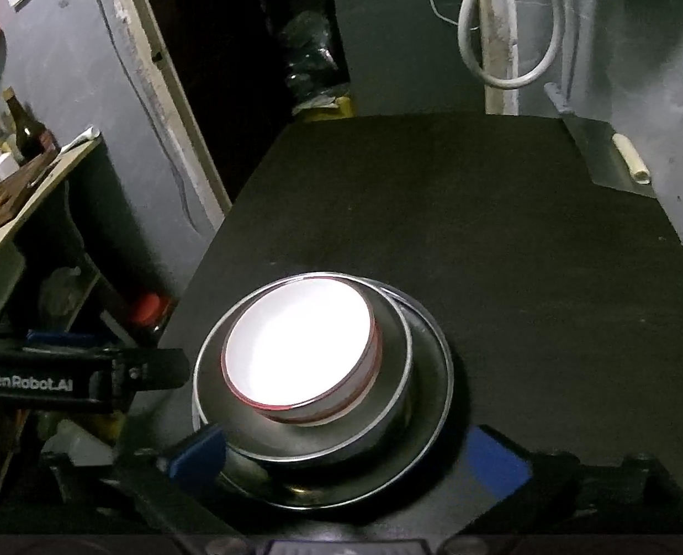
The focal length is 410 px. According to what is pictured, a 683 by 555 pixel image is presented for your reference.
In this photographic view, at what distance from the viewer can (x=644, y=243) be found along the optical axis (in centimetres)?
30.8

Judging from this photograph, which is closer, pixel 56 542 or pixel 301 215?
pixel 56 542

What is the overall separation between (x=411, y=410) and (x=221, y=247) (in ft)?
0.908

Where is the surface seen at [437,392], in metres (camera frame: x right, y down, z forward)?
(0.054, 0.064, 0.219)

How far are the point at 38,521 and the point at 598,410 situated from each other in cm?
28.2

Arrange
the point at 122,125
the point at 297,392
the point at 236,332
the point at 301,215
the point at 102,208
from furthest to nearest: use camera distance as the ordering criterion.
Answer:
the point at 102,208 → the point at 122,125 → the point at 301,215 → the point at 236,332 → the point at 297,392

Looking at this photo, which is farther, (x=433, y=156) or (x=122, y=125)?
(x=122, y=125)

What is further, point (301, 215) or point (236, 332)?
point (301, 215)

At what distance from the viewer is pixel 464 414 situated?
238mm

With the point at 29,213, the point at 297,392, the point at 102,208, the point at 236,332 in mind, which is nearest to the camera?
the point at 297,392

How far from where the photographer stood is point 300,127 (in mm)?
587

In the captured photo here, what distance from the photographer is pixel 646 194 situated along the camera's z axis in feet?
1.162

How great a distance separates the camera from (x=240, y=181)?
120.1 cm

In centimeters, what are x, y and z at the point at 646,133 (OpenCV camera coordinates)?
(35.3, -18.4, 36.1)

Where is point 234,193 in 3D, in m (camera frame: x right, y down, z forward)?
(-0.312, -0.253, 1.163)

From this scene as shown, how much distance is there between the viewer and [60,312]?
3.306 feet

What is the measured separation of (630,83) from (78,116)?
1.165 meters

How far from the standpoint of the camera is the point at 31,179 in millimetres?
750

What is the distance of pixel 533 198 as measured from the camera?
37.5cm

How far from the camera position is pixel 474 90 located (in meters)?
1.071

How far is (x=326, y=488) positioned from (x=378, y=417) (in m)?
0.052

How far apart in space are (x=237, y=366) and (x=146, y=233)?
110.3 centimetres

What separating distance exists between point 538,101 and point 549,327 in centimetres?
62.7
